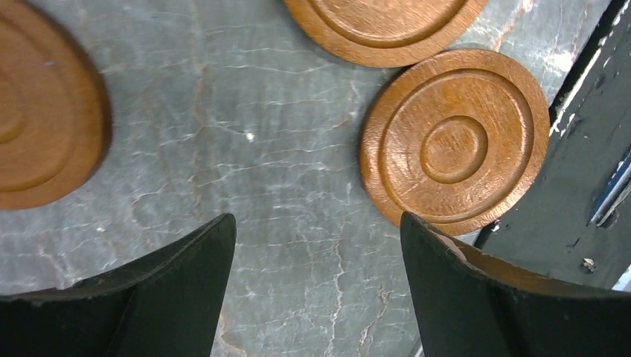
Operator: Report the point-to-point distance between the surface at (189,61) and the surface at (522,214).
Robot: Around 0.222 m.
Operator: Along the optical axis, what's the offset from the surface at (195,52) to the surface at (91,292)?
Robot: Around -0.098 m.
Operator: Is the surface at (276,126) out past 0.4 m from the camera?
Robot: No.
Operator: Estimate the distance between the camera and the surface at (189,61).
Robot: Around 0.161 m.
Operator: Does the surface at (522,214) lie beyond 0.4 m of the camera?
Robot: No.
